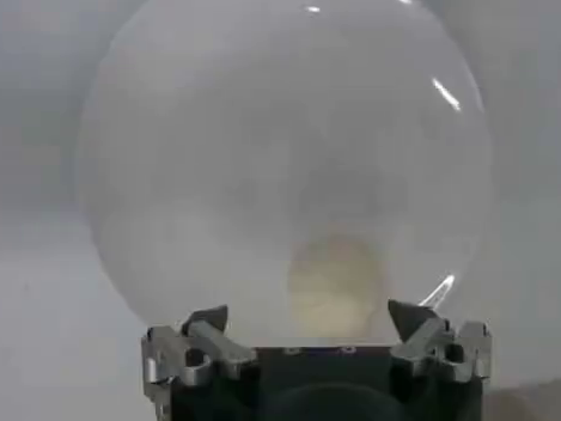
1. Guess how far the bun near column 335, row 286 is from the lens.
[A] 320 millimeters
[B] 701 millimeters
[A]
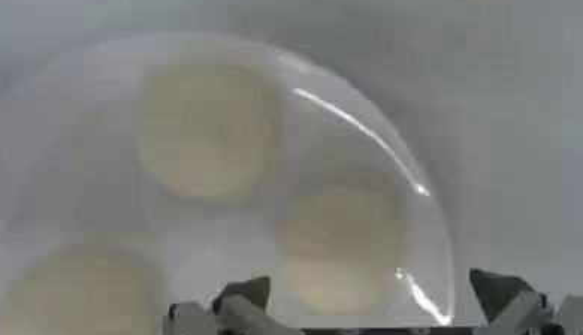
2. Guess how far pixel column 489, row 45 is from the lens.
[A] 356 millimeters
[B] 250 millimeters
[A]
